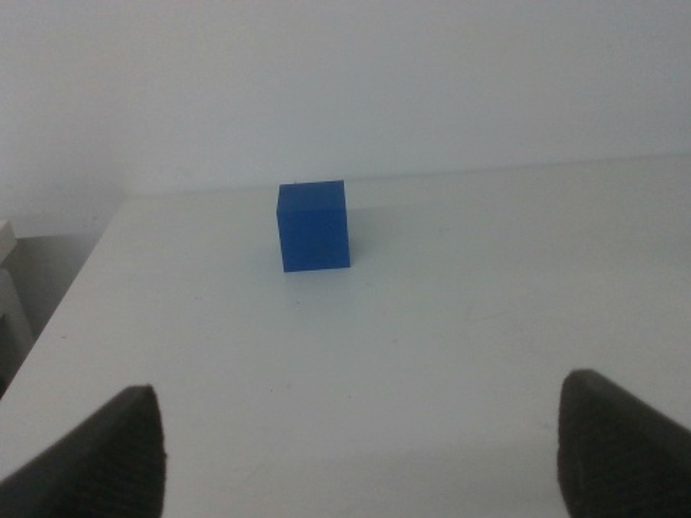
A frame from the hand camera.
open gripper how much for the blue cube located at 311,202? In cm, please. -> Maybe 5 centimetres.
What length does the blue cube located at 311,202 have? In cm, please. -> 7 centimetres.
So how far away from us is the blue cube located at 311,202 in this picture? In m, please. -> The blue cube located at 311,202 sits about 0.48 metres away.
